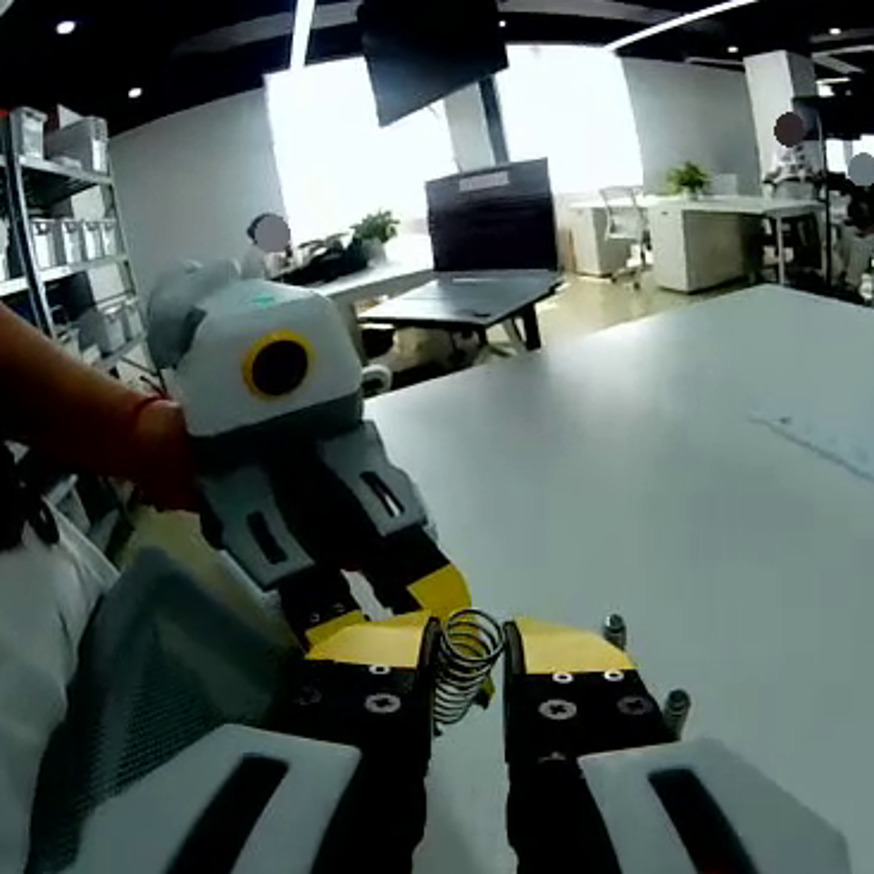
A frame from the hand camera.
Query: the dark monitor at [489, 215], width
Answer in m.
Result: 0.21
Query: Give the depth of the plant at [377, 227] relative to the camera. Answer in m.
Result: 3.21
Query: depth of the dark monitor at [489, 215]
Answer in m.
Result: 1.02
